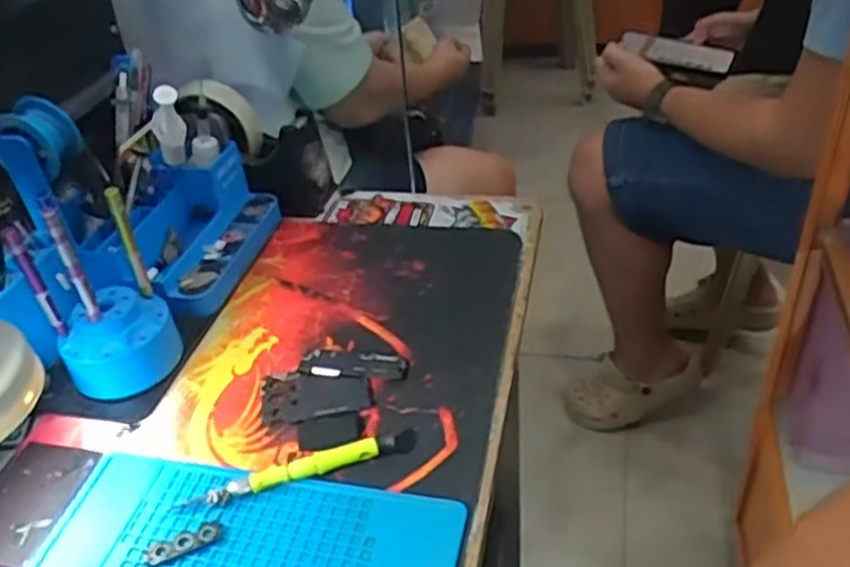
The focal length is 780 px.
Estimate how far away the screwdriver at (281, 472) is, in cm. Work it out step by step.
Edges: (177, 505), (416, 435)
Actual span across the view: about 14.6 cm
Apparent span = sqrt((416 - 177)^2 + (505 - 435)^2) = 249 px
Depth = focal length * actual span / apparent span = 780 * 14.6 / 249 = 45.7 cm
